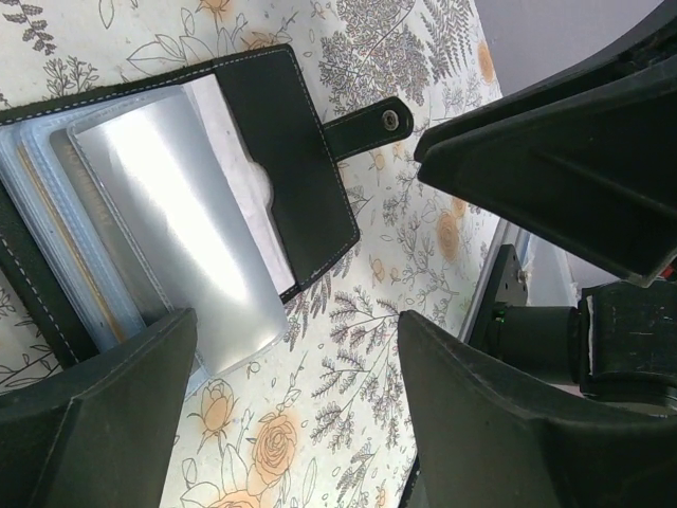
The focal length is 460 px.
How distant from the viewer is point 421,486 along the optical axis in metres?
0.289

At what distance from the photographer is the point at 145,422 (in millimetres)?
99

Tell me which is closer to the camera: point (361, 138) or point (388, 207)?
point (361, 138)

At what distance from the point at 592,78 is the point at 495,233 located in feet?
0.950

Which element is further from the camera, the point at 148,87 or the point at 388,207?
the point at 388,207

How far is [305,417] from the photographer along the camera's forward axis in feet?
0.693

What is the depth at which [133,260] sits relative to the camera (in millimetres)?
135

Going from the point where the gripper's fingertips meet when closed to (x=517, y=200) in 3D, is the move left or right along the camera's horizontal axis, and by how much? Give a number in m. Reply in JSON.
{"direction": "right", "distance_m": 0.073}

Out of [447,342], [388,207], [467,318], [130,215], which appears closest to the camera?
[447,342]

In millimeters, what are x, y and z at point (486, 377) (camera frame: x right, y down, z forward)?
(29, 24, 90)

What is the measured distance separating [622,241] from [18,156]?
18.3cm

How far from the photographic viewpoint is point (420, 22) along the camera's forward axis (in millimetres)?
350

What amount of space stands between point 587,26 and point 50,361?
568 mm

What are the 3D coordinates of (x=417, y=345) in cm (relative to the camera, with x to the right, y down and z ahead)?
(2.1, 2.5, 12.7)

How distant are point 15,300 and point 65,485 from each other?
7.7 cm

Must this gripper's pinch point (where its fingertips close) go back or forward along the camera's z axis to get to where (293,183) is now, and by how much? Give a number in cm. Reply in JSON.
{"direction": "forward", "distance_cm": 5.9}

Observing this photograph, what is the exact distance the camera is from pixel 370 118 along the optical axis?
0.219 m

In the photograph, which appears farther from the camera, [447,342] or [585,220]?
[585,220]

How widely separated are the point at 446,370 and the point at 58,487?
7.6cm

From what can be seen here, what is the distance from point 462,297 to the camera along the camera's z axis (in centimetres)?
37.3

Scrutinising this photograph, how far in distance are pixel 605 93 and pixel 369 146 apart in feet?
0.357

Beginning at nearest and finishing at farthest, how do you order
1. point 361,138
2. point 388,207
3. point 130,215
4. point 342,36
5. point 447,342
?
1. point 447,342
2. point 130,215
3. point 361,138
4. point 342,36
5. point 388,207

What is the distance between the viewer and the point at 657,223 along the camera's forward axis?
0.485ft

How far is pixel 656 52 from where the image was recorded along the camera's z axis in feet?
0.534

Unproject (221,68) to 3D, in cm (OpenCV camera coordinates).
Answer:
(-4.6, -7.3, 17.7)

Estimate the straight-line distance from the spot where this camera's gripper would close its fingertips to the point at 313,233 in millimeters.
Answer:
75

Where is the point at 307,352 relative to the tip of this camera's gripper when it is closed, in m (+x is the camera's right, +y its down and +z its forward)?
(-0.001, 0.027, 0.068)
